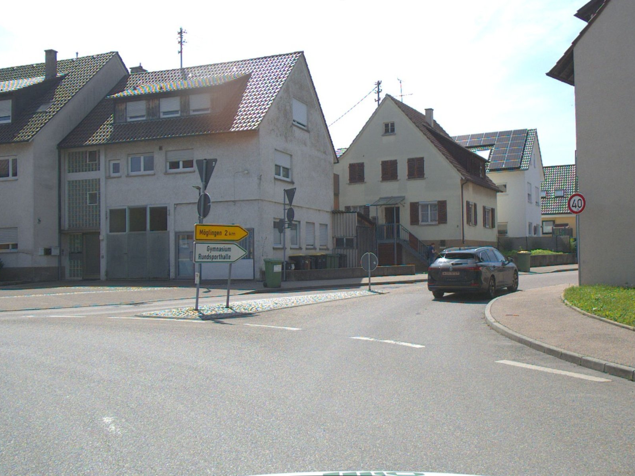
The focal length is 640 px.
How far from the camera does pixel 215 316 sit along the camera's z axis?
48.3 feet

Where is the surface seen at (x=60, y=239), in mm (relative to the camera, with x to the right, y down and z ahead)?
(-12320, 81, 31182)

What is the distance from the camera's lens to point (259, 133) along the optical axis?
27932mm

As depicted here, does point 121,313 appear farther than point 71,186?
No

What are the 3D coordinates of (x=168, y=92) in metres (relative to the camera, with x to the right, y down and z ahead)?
(-7.07, -6.60, 30.64)

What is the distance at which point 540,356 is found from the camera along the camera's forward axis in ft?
30.3

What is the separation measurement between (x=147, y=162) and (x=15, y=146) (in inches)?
238

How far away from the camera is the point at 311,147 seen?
110ft

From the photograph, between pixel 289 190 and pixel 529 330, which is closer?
pixel 529 330

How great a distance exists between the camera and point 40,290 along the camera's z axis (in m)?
25.3

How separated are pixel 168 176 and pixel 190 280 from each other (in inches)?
183

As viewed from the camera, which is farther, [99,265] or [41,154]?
[99,265]

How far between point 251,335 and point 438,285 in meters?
8.24

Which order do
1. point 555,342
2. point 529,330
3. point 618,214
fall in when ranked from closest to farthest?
point 555,342
point 529,330
point 618,214

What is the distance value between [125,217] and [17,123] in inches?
262

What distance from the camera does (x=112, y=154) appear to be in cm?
3075

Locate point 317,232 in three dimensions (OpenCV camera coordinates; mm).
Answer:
(17, -299, 34168)

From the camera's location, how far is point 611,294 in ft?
50.2

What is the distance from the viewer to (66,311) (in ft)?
57.1

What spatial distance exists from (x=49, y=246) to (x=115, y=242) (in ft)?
9.95

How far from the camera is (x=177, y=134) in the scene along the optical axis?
2903 centimetres

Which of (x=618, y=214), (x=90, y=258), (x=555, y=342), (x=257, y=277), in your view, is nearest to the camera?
(x=555, y=342)

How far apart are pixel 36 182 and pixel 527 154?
34583 millimetres
